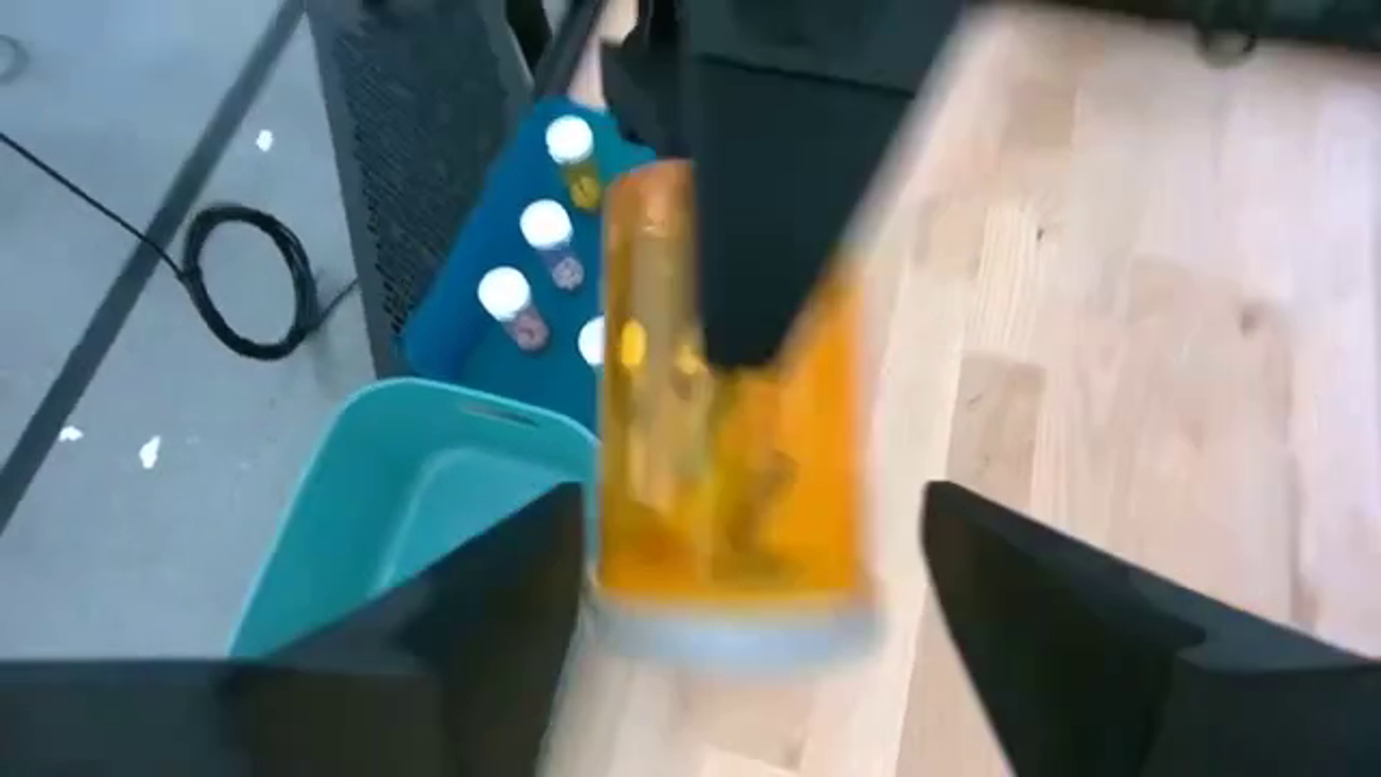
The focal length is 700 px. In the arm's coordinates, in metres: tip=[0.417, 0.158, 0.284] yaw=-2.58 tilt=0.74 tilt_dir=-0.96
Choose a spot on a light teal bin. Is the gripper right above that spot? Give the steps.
Light teal bin: at (413, 508)
Going straight down, the gripper lands at: (760, 516)
Offset right in the picture ≈ -0.184 m
Offset up in the picture ≈ 0.066 m
Picture right, in the arm's axes = (cos(yaw), sin(yaw)) = (cos(-2.58), sin(-2.58)) = (-0.846, -0.533)
Picture up, in the arm's axes = (-sin(yaw), cos(yaw)) = (0.533, -0.846)
Move = offset right × picture right + offset up × picture up = -0.184 × (-0.846, -0.533) + 0.066 × (0.533, -0.846) = (0.191, 0.042) m
Target = tip + move = (0.417, 0.158) + (0.191, 0.042) = (0.608, 0.200) m
Distance to move = √(0.191² + 0.042²) = 0.196 m
Lined up (within 0.02 m)? 0.196 ≥ 0.02, so no
